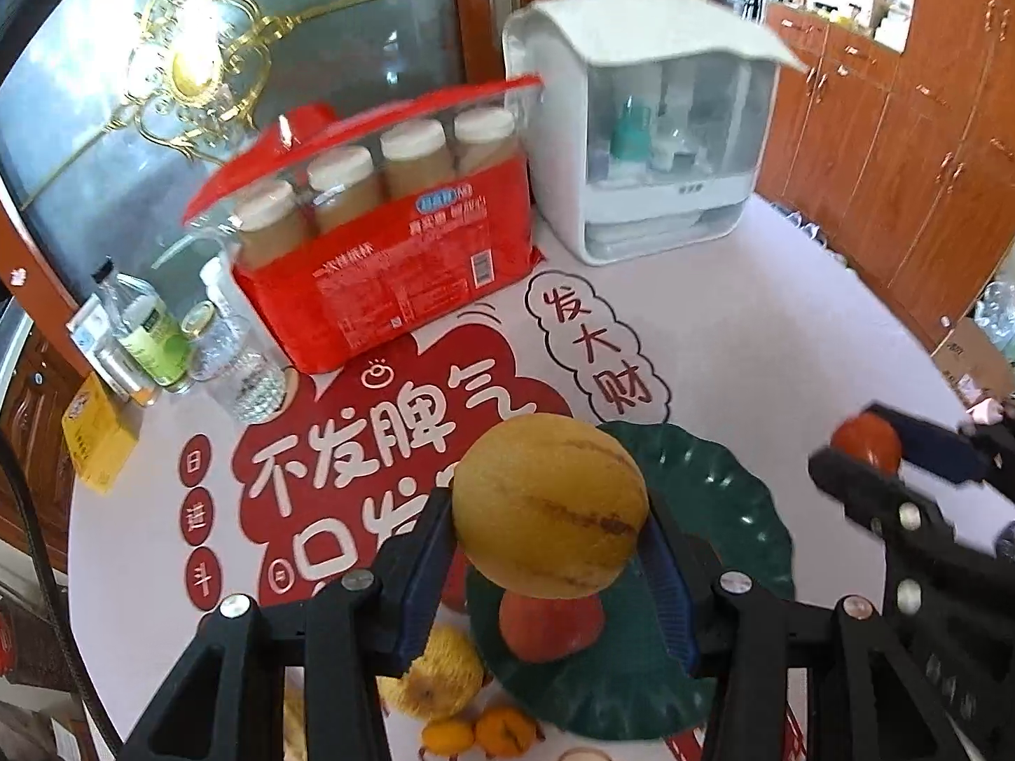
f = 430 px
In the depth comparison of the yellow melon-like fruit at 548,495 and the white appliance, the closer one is the yellow melon-like fruit.
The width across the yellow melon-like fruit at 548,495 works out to 4.7 centimetres.
